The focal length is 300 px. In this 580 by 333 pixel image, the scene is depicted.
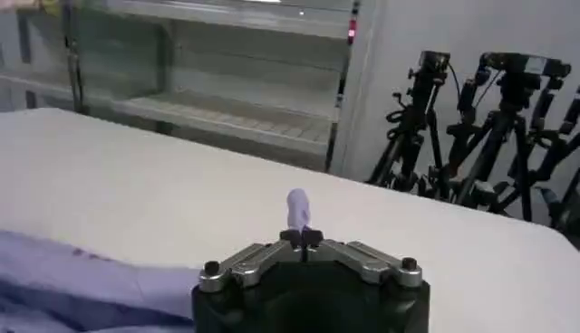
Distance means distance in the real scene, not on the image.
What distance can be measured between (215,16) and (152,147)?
1.806ft

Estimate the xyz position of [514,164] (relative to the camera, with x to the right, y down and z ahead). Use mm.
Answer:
(791, -28, 1064)

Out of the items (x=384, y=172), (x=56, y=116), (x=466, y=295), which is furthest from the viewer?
(x=384, y=172)

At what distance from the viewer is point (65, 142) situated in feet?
1.978

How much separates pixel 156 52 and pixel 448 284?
4.902 feet

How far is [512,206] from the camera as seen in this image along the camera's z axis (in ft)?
4.201

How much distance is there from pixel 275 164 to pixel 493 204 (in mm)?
876

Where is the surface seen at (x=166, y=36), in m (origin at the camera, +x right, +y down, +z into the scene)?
(-0.599, -0.637, 1.402)

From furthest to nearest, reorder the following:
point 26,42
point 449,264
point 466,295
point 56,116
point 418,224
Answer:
point 26,42 > point 56,116 > point 418,224 > point 449,264 > point 466,295

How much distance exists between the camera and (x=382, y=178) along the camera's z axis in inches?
40.94

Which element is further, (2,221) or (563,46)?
(563,46)

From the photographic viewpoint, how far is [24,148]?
553 millimetres

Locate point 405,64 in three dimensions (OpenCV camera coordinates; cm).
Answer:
(48.5, -46.5, 129.2)

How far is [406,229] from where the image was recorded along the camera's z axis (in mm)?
451

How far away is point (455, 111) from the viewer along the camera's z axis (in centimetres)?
129.0

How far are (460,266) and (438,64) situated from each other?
2.093 feet

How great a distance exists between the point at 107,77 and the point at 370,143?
3.715 ft

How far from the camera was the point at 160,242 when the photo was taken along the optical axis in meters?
0.357

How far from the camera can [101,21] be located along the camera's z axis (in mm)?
1103

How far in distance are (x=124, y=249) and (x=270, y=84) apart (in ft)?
3.696

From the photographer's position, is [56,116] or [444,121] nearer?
[56,116]

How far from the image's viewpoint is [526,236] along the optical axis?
1.559 feet

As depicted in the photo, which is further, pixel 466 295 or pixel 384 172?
pixel 384 172
